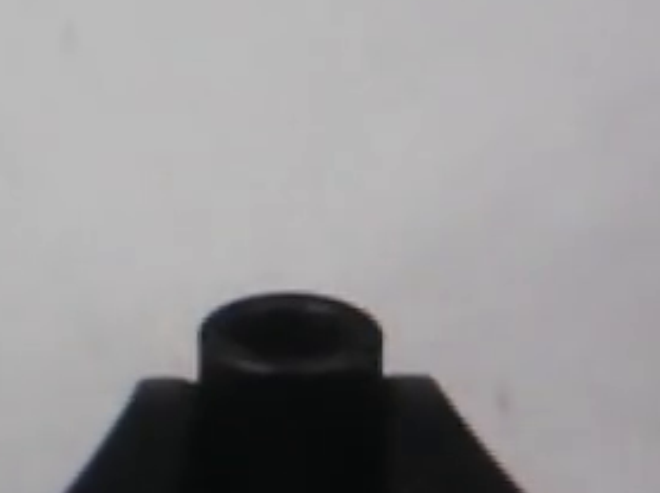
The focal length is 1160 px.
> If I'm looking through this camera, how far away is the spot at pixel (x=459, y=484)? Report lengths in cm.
9.5 centimetres
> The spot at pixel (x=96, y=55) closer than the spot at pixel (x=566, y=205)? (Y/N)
N
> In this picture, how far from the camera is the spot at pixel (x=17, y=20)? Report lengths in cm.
61.0 centimetres
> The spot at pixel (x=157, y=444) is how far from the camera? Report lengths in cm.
9.9 centimetres
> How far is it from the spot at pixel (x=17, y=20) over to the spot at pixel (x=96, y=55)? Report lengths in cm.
5.9 centimetres
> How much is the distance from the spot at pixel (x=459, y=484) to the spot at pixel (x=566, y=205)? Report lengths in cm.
40.0 centimetres
